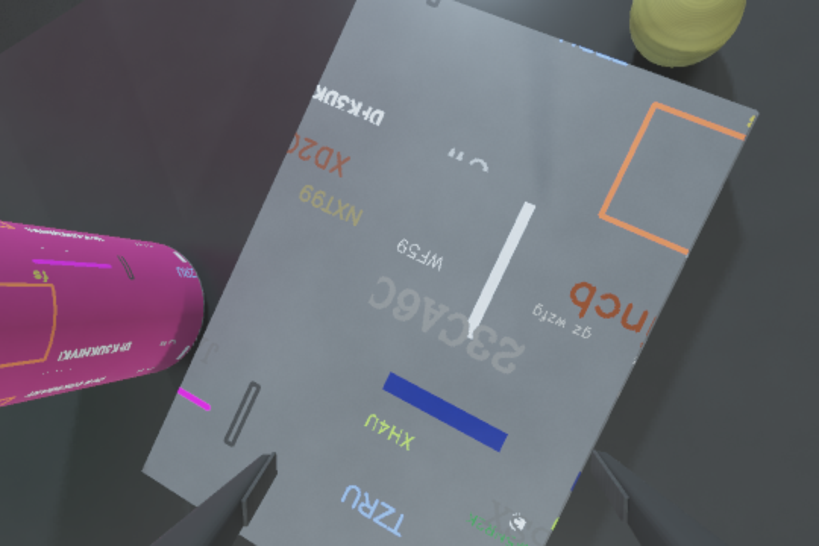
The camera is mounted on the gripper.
[INFO] the can approach depth from the gripper tips: 0.029 m
[INFO] the can left or right of hand: Left
[INFO] forward end effector travel left to the ball: 0.054 m
[INFO] measured fingertip distance to the book: 0.069 m
[INFO] gripper move toward the surface at <425, 184>: Left by 0.003 m / up by 0.082 m / forward by 0.061 m
[INFO] viewer distance to the surface at <417, 270>: 0.182 m
[INFO] wrist-cam gripper alignment to the ball: Right by 0.091 m / up by 0.137 m
[INFO] tool-frame up/down offset to the can: Up by 0.038 m
